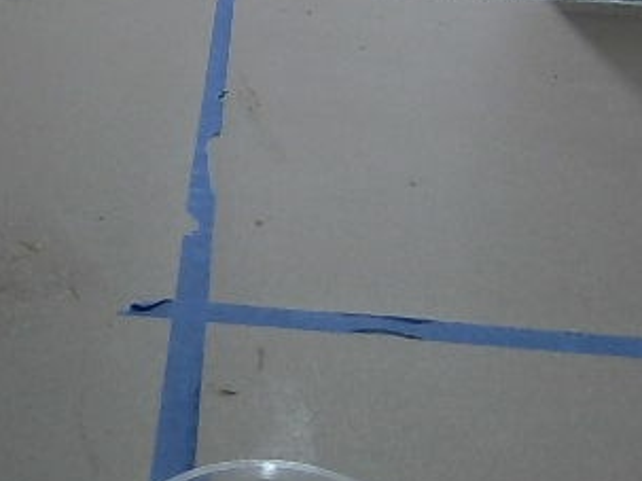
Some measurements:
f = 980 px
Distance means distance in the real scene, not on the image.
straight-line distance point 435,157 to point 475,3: 25 cm
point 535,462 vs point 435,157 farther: Point 435,157
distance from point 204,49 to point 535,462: 31 cm
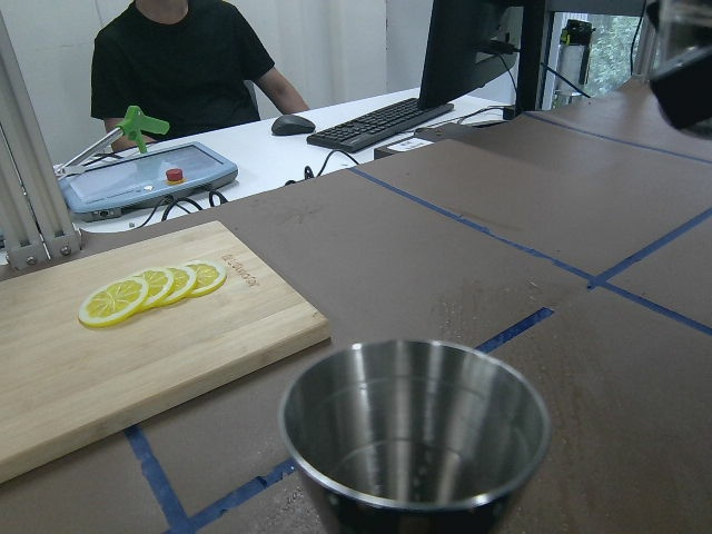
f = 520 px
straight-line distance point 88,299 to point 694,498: 46 cm
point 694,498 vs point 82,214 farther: Point 82,214
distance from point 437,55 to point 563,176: 31 cm
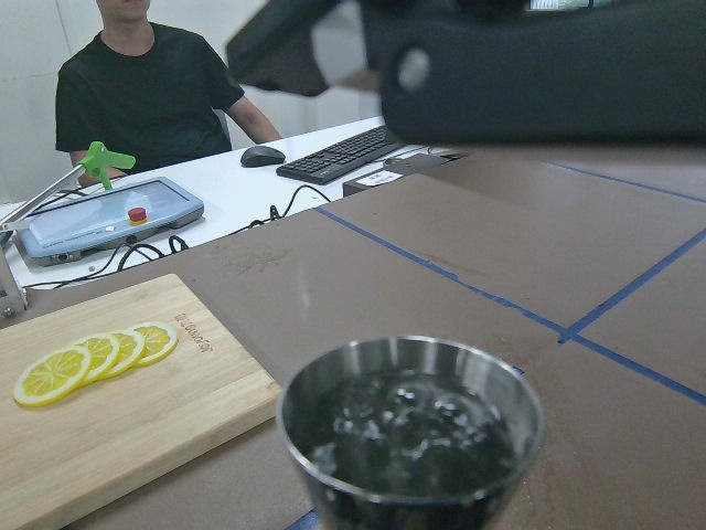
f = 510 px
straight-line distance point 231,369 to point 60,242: 60 cm
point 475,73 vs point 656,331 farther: Point 656,331
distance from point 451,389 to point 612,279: 46 cm
